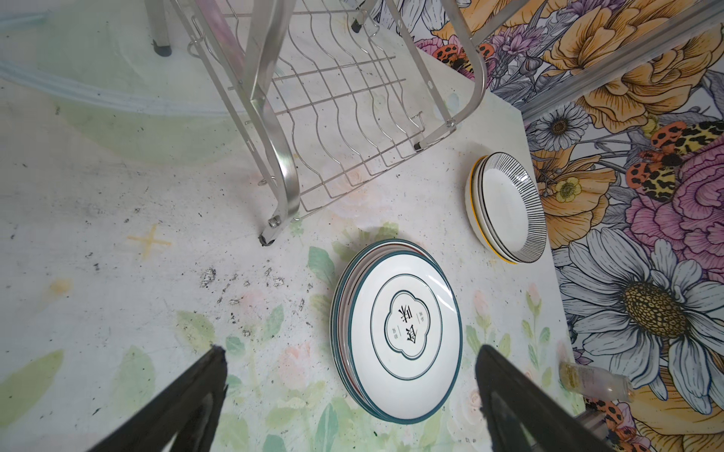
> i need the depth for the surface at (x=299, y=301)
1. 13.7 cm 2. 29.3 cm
2.
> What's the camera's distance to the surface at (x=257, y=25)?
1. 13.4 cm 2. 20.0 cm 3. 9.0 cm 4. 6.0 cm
1.
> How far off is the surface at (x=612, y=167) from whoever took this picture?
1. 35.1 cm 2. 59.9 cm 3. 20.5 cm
2.
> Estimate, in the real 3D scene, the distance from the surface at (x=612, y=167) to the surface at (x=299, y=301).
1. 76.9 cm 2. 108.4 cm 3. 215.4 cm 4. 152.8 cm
1.
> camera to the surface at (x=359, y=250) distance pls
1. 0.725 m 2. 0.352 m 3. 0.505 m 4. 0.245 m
2.
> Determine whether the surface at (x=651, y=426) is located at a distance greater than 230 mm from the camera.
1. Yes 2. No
1.
